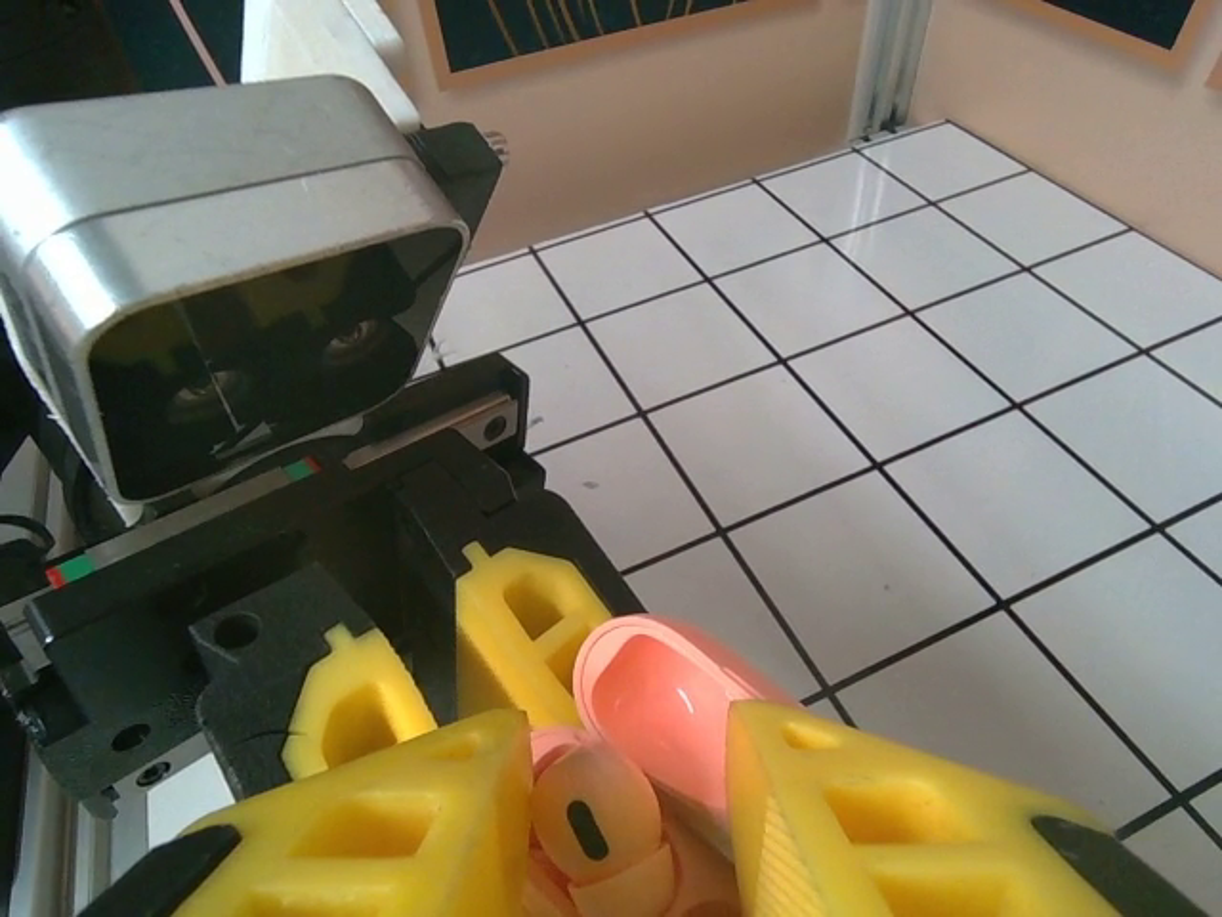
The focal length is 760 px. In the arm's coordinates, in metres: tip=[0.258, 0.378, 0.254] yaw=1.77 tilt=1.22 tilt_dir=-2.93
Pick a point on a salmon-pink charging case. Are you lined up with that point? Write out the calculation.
Salmon-pink charging case: pixel (655, 682)
Going straight down, the gripper lands at: (628, 757)
Gap right in the image ≈ 0.004 m
Gap up in the image ≈ 0.010 m
Image right, in the arm's axes = (cos(yaw), sin(yaw)) = (cos(1.77), sin(1.77)) = (-0.198, 0.980)
Image up, in the arm's axes = (-sin(yaw), cos(yaw)) = (-0.980, -0.198)
Move = gap right · image right + gap up · image up = 0.004 · (-0.198, 0.980) + 0.010 · (-0.980, -0.198) = (-0.011, 0.002) m
New position = tip + move = (0.258, 0.378) + (-0.011, 0.002) = (0.247, 0.380) m
Length of the move = √((-0.011)² + 0.002²) = 0.011 m
Lined up (within 0.02 m)? 0.011 < 0.02, so yes
